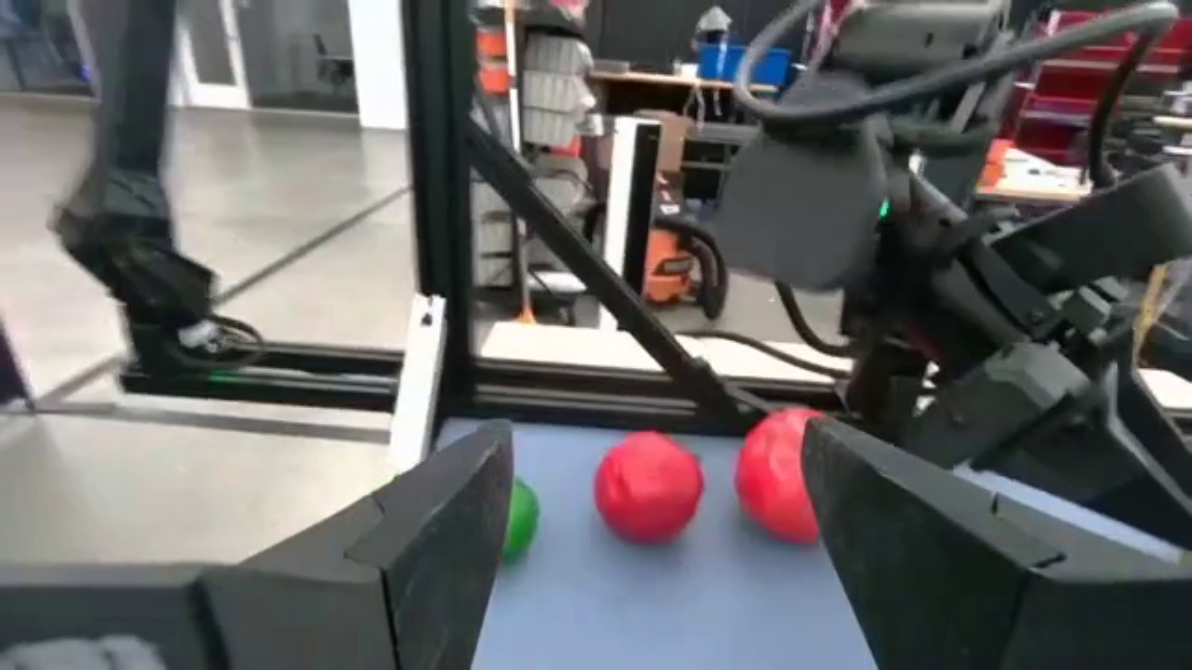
How far should the jaws open to grab the red fruit at (647, 473)?
6.2 centimeters
